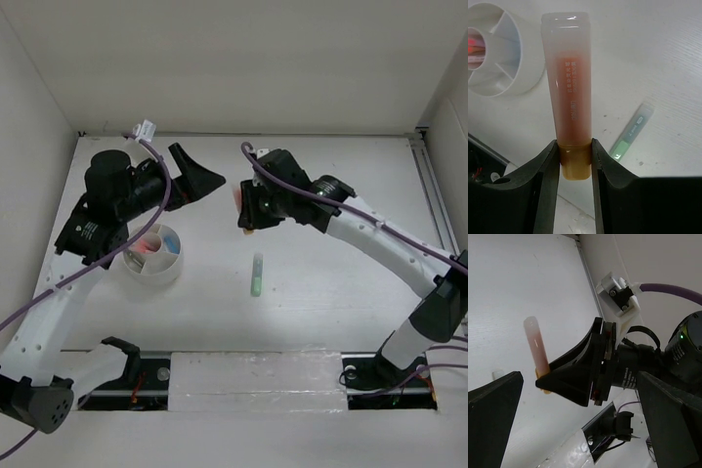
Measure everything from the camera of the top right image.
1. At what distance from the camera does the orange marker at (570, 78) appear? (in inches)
The orange marker at (570, 78) sits about 4.2 inches away.
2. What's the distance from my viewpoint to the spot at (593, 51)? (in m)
0.348 metres.
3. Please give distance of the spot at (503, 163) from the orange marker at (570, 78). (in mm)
They're about 415 millimetres apart.
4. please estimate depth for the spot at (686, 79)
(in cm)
Maybe 30.9 centimetres.
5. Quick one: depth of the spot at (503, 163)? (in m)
The spot at (503, 163) sits about 0.452 metres away.
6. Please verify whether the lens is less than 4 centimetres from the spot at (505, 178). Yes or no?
No.
